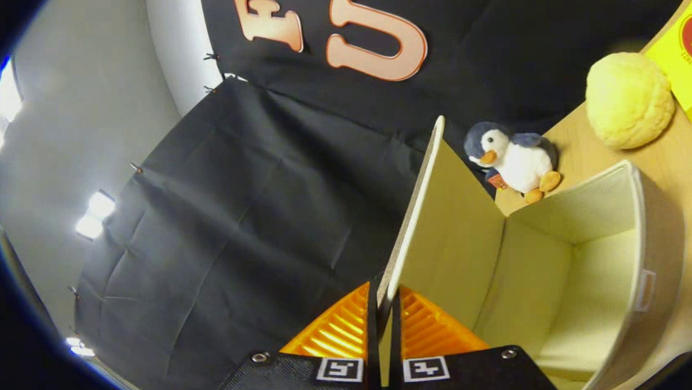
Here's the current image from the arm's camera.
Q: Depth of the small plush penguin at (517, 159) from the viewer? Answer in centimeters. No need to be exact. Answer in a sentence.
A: The small plush penguin at (517, 159) appears at a camera distance of 45 cm.
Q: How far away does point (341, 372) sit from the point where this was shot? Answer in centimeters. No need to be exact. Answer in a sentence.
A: From the viewpoint of this photo, point (341, 372) is 7 cm away.
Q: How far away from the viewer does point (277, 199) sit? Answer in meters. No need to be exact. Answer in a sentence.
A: Along the camera's viewing axis, point (277, 199) is 0.99 m out.
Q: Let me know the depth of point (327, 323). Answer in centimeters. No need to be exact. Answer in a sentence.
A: From the viewpoint of this photo, point (327, 323) is 11 cm away.
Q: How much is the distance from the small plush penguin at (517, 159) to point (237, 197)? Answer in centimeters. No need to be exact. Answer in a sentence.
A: The direct distance between the small plush penguin at (517, 159) and point (237, 197) works out to 93 cm.
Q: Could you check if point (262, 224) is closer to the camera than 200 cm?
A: Yes.
